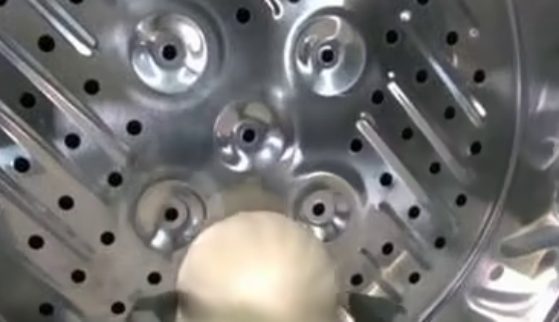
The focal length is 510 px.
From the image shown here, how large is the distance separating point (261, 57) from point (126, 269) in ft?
0.38

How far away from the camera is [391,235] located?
264 millimetres

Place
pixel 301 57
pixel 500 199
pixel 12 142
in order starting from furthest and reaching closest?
pixel 500 199
pixel 301 57
pixel 12 142

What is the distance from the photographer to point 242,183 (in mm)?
237

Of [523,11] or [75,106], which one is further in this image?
[523,11]

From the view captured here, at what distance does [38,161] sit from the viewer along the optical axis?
0.21 meters

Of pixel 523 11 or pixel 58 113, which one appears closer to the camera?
pixel 58 113

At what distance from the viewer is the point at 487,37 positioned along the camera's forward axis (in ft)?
0.84

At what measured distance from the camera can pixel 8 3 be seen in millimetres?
197

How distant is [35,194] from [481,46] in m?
0.22

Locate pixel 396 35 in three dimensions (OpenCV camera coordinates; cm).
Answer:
(5.4, -5.8, 24.4)

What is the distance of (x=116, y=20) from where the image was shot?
209 millimetres

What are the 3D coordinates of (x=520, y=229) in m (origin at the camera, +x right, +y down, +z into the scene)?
(0.117, 0.034, 0.256)

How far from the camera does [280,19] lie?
22.7cm

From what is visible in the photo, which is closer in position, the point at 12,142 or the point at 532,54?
the point at 12,142

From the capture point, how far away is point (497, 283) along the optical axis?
25.2 cm

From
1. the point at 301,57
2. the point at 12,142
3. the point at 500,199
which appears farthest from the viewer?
the point at 500,199

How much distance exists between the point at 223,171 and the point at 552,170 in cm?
15.4

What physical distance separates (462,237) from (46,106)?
0.706ft

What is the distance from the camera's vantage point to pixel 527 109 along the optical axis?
263 mm

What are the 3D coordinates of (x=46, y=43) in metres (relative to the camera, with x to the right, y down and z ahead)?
(-0.096, -0.048, 0.204)

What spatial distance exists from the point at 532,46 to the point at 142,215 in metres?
0.20

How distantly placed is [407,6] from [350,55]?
0.04 meters
